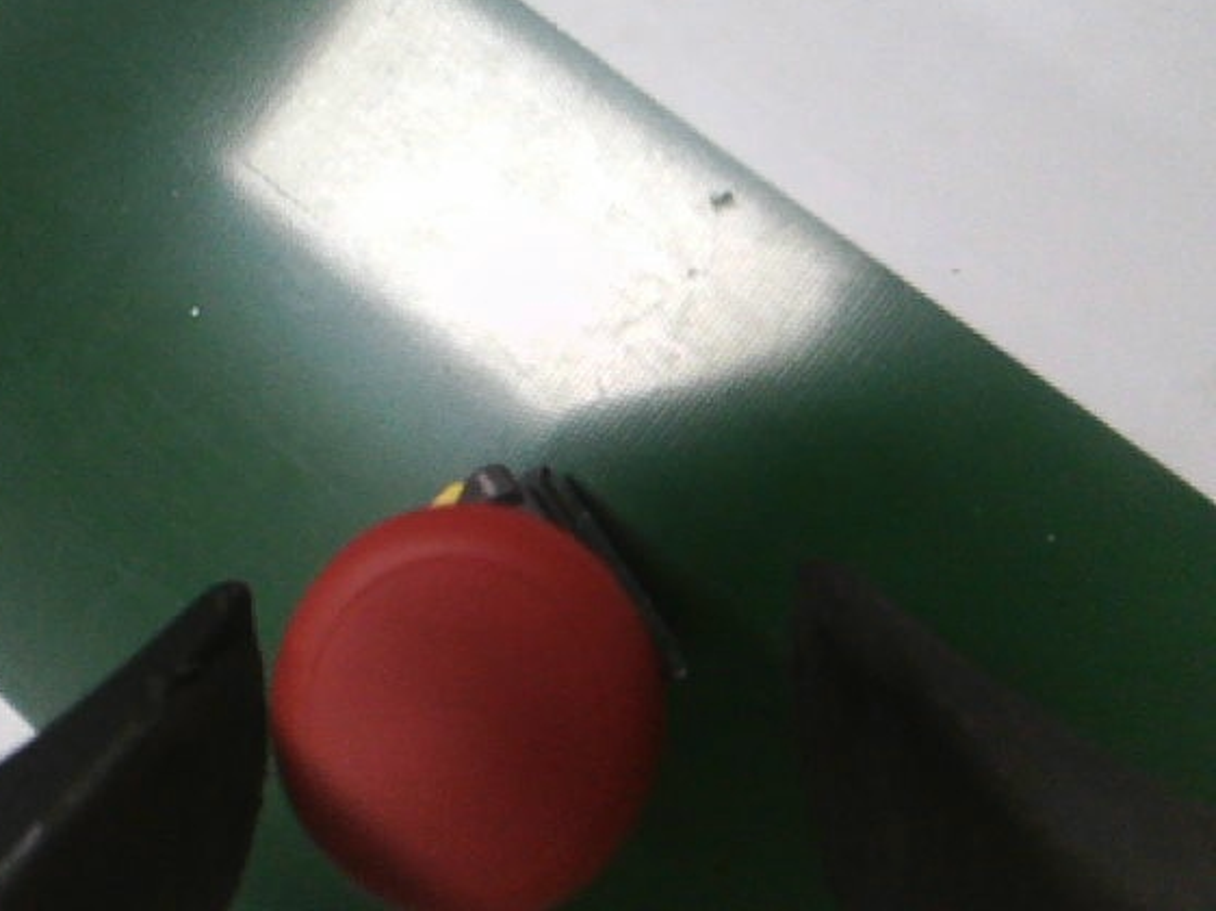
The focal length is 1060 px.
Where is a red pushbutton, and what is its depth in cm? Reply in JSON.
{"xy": [467, 682], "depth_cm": 9.7}
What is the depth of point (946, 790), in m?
0.08
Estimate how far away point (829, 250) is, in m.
0.17
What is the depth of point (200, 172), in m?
0.18
